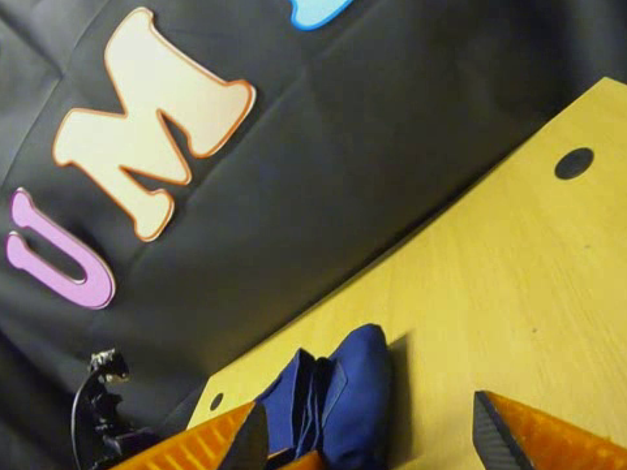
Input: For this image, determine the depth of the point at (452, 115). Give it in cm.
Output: Estimated at 54.9 cm.
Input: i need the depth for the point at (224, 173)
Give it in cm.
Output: The camera is 64.8 cm from the point at (224, 173).
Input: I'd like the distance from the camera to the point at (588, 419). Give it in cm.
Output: It's roughly 21.6 cm from the lens.
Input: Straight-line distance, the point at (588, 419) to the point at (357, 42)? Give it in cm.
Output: Approximately 55.6 cm.
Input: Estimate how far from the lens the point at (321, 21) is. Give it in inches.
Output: Depth: 20.2 in.
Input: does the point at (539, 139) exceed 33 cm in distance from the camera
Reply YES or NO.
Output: YES
